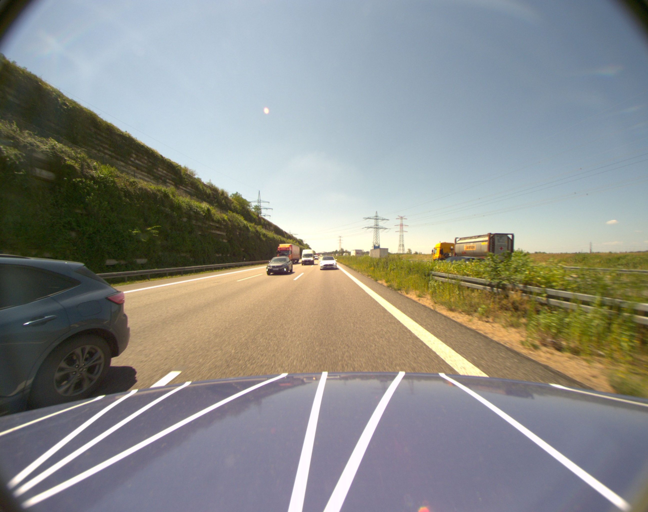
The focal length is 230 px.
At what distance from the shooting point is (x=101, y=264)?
1648cm

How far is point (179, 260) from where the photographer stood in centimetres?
2475

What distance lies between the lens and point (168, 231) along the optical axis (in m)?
24.1

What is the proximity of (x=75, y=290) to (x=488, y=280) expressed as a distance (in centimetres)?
813

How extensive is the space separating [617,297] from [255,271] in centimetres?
2558

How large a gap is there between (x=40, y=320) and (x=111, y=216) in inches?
823

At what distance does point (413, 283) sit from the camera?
9434 mm

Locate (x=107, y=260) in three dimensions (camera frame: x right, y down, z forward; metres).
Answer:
(-16.12, 0.15, 16.82)

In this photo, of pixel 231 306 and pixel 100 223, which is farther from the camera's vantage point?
pixel 100 223

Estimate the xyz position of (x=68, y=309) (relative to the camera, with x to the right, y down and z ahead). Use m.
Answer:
(-2.84, 0.56, 2.51)

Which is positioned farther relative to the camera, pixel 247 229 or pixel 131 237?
pixel 247 229

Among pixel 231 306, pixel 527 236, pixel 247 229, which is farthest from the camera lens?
pixel 247 229

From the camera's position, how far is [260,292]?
10573mm

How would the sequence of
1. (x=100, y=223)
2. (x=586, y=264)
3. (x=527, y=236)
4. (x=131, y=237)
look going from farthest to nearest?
(x=586, y=264) → (x=527, y=236) → (x=131, y=237) → (x=100, y=223)

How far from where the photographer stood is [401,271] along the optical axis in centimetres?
1289

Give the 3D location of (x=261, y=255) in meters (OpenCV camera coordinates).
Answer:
(-15.98, -0.88, 56.79)

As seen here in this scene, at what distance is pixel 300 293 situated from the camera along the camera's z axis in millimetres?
10023

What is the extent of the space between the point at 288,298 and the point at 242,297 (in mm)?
2005

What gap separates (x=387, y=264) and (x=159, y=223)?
22418mm

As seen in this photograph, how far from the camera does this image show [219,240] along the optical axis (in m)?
35.8

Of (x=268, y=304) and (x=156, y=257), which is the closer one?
(x=268, y=304)

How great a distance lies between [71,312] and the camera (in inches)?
99.5

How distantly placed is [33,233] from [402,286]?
19919mm
